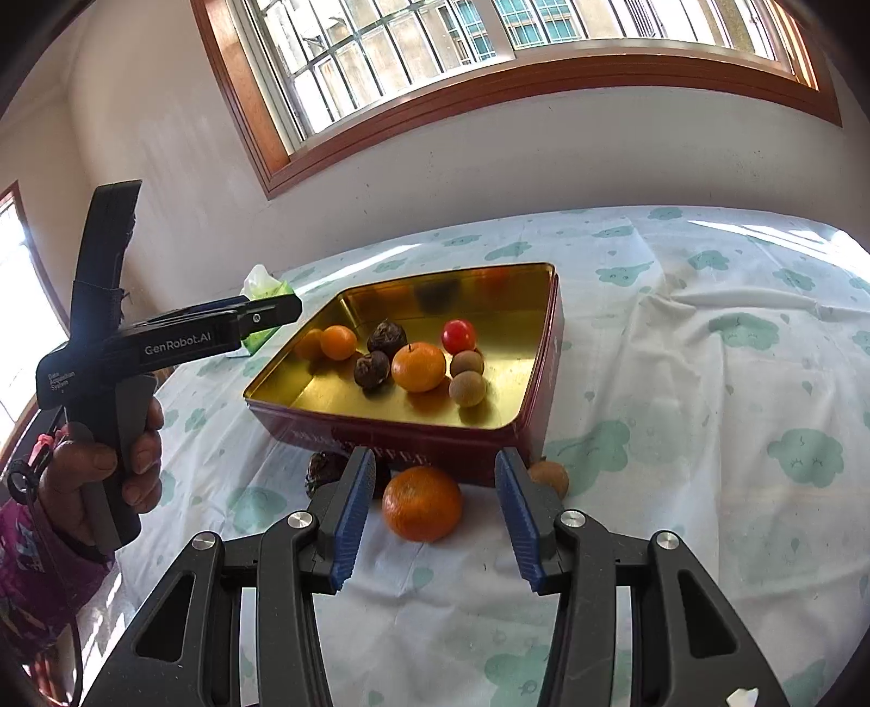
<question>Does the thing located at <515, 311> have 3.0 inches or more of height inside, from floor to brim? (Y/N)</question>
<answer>N</answer>
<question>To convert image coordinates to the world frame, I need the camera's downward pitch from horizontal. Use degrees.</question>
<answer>34</answer>
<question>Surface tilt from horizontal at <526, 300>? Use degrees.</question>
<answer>89</answer>
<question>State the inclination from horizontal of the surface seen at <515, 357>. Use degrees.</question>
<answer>1</answer>
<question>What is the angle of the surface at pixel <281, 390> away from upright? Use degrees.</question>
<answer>1</answer>
